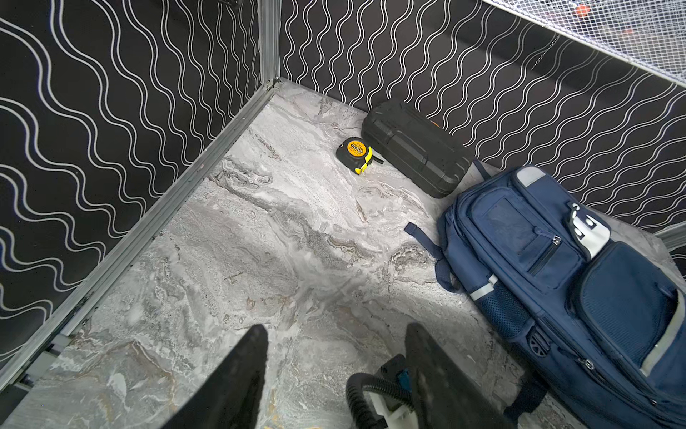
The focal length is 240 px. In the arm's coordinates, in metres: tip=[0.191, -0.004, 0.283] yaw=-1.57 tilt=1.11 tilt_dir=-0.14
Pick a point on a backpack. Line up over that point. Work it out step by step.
Backpack: at (572, 297)
Spot straight below the gripper: (284, 377)
Error right in the picture ≈ 0.410 m
Error up in the picture ≈ 0.092 m
Picture right, in the arm's axes = (cos(yaw), sin(yaw)) = (cos(-1.57), sin(-1.57)) = (0.001, -1.000)
Picture up, in the arm's axes = (-sin(yaw), cos(yaw)) = (1.000, 0.001)
Move = error right × picture right + error up × picture up = 0.410 × (0.001, -1.000) + 0.092 × (1.000, 0.001) = (0.092, -0.410) m
Goal = tip + move = (0.191, -0.004) + (0.092, -0.410) = (0.283, -0.414) m
Length of the move = √(0.092² + (-0.410)²) = 0.420 m
Lined up to begin with (within 0.02 m)? 0.420 ≥ 0.02, so no
